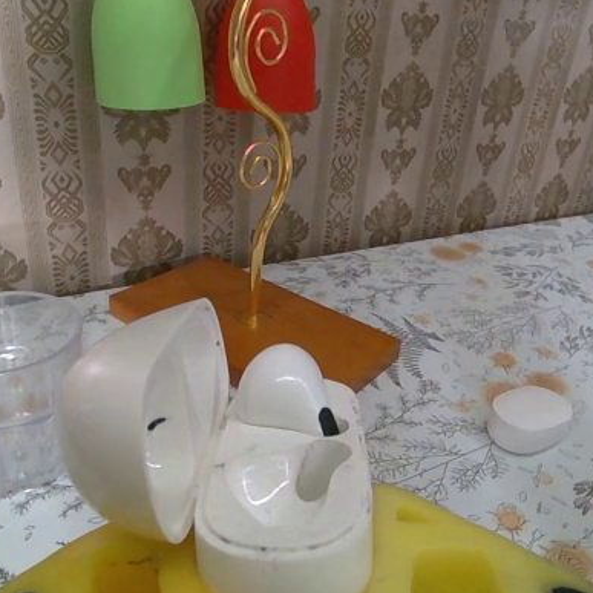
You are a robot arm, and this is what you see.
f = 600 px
> How wide does the hand have to open to take the earbud in cm?
1.2
